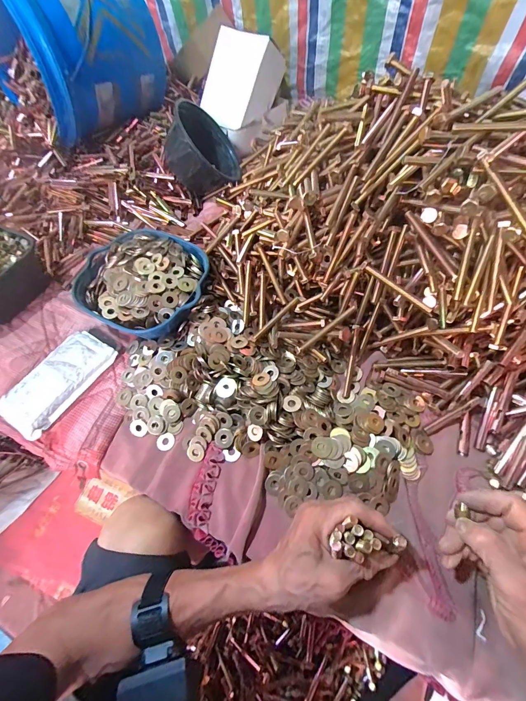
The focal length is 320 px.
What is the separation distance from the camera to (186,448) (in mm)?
440

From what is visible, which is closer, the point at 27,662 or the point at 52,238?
the point at 27,662

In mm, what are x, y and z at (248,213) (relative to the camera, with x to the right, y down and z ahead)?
(-25, -238, 552)

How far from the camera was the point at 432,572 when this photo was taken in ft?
1.15

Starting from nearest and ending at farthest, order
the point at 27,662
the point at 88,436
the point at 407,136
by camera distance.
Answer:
1. the point at 27,662
2. the point at 407,136
3. the point at 88,436

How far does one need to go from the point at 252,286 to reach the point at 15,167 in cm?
67.1

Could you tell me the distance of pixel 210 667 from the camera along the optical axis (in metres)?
0.65

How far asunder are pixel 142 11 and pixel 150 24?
0.073ft

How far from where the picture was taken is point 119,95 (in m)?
0.67

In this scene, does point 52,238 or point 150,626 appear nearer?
point 150,626

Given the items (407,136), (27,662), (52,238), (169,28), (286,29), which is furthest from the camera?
(169,28)

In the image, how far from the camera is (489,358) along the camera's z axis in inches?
17.45

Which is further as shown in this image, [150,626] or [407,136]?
[407,136]

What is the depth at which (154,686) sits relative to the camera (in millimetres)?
280

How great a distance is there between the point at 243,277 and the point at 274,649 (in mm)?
727

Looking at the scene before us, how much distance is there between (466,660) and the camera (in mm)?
322

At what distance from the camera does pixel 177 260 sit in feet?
1.66

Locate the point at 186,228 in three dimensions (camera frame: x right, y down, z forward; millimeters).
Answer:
(-155, -248, 645)

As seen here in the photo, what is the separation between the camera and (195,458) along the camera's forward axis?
434mm

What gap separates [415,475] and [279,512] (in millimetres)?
176

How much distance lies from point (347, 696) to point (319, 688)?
0.06 m

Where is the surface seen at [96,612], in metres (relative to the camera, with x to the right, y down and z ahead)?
(-0.157, 0.248, 0.300)

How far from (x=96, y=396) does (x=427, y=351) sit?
500mm
